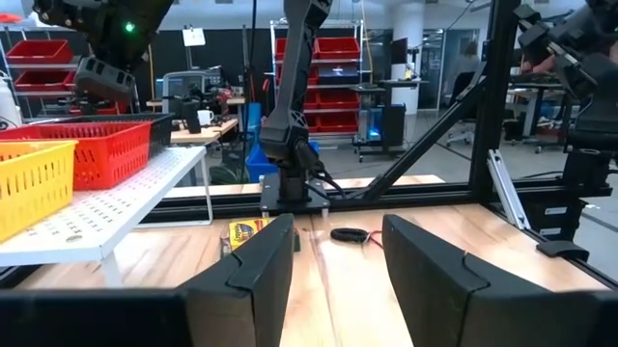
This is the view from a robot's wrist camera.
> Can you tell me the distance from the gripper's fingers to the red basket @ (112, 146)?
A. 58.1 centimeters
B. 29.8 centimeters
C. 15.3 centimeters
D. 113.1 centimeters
B
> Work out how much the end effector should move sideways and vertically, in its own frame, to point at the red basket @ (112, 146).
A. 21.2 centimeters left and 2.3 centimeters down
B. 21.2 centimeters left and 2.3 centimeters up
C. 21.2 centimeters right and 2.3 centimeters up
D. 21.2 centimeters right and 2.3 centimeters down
A
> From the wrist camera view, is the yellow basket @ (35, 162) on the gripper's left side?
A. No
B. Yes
B
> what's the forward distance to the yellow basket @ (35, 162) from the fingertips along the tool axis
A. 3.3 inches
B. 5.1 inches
B
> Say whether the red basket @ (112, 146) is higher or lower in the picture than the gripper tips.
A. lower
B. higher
B
